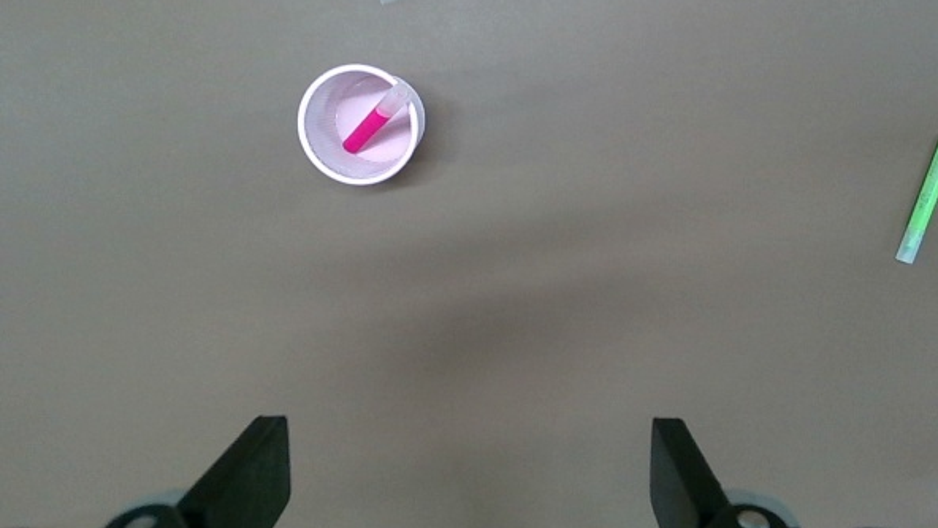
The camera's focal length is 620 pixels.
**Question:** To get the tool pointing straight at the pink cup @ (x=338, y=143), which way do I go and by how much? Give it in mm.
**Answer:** left by 144mm, then up by 76mm

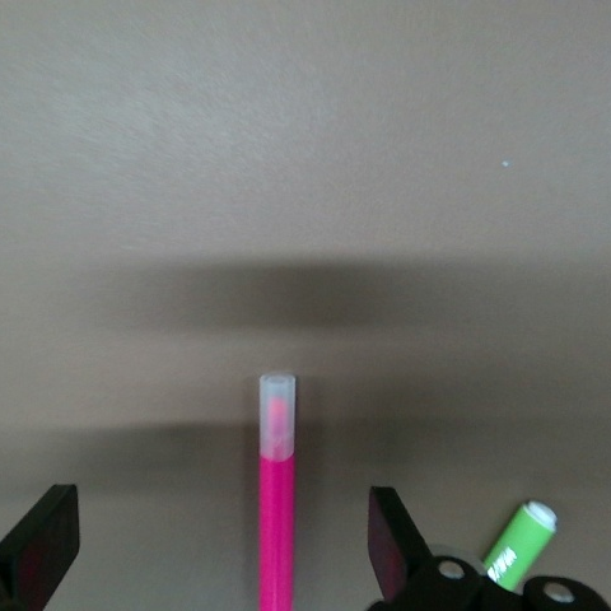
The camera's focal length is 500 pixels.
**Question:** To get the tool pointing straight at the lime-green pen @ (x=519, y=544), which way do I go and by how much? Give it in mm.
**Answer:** right by 130mm, then down by 48mm

